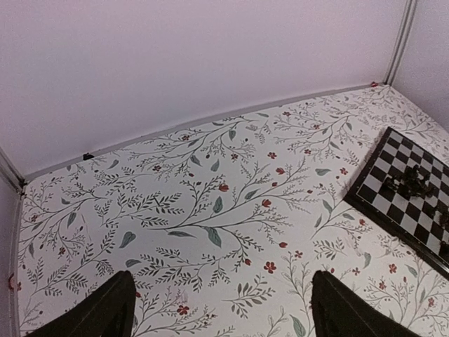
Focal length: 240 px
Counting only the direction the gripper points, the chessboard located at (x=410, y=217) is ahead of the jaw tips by 18.6 centimeters.
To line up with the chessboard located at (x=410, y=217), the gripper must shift right.
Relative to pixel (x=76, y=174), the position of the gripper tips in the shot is lower.
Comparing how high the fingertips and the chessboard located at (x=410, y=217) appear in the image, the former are lower.
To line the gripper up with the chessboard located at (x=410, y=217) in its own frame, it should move 32.2 centimeters right and 13.0 centimeters down.
